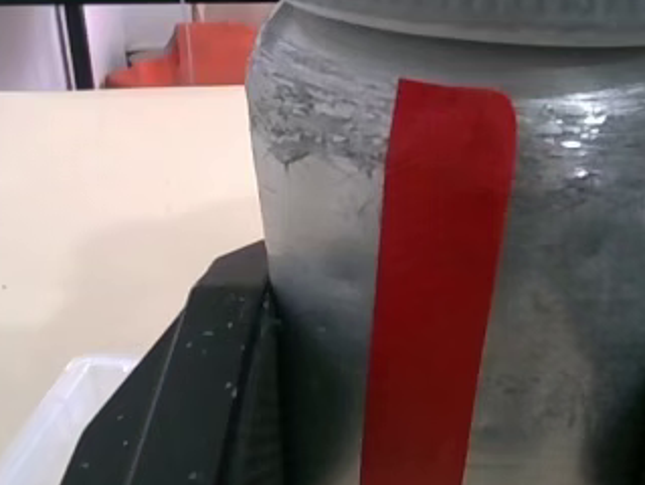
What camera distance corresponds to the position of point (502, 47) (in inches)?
2.34

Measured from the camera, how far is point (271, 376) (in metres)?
0.078

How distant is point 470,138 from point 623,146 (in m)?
0.012

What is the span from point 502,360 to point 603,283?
0.42 inches

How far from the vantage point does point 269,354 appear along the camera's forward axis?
0.077 metres

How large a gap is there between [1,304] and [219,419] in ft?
1.140

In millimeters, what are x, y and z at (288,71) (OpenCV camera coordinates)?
(-3, -15, 68)

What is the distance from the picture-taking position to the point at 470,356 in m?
0.066

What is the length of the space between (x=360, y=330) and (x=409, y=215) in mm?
13

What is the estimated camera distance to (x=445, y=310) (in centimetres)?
6.5

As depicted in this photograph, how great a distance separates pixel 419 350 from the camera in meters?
0.067

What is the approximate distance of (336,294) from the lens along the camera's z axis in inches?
2.78

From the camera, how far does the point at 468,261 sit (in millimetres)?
62

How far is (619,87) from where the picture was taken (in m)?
0.060

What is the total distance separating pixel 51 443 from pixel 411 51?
230 millimetres

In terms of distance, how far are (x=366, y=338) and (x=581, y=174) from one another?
0.023 meters

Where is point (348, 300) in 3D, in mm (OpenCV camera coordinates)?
(2, 5, 70)

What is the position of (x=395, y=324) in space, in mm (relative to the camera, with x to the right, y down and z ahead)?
(6, 7, 67)
